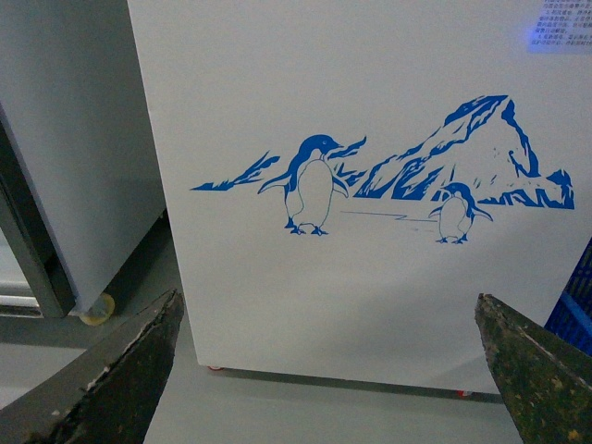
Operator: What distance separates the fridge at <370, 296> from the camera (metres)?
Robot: 0.499 metres
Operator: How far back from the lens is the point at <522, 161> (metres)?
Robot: 0.381 metres
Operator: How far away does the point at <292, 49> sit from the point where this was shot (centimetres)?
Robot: 34.7 centimetres
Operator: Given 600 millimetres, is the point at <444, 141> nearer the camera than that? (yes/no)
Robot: Yes
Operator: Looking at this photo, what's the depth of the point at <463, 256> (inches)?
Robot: 17.8 inches
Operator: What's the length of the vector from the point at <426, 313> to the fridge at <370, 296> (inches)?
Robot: 3.2 inches
